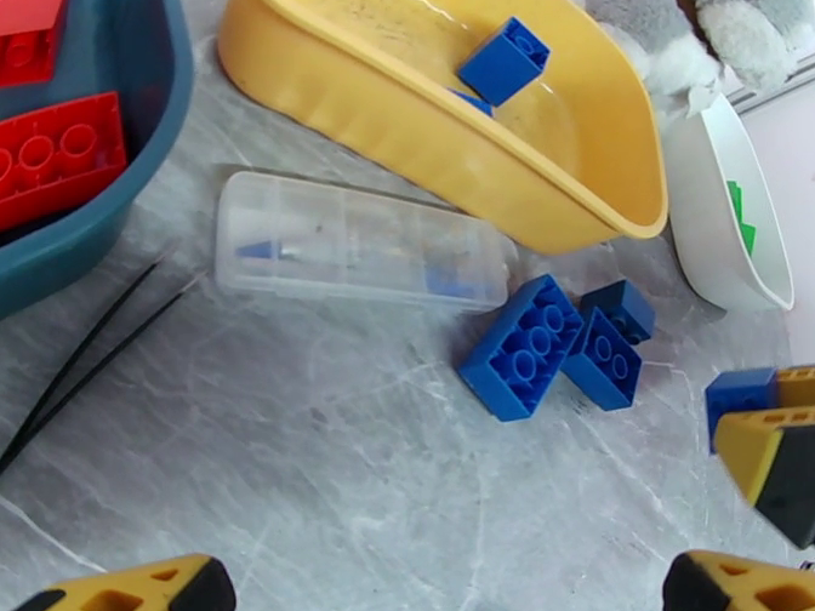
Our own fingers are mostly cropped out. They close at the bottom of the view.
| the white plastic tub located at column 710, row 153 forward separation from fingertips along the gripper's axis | 31 cm |
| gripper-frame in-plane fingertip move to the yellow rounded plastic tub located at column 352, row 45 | 3 cm to the left, then 10 cm up |
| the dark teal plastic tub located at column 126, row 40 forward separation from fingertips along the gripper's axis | 10 cm |
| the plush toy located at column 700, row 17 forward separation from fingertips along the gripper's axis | 26 cm |
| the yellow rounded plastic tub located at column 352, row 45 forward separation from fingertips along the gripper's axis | 11 cm |
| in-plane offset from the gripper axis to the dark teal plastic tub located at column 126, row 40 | 12 cm to the left, then 12 cm up |
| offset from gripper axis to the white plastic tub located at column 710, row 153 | 20 cm to the right, then 6 cm up |
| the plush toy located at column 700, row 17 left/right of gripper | right |
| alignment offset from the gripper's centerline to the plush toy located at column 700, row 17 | 16 cm to the right, then 16 cm up |
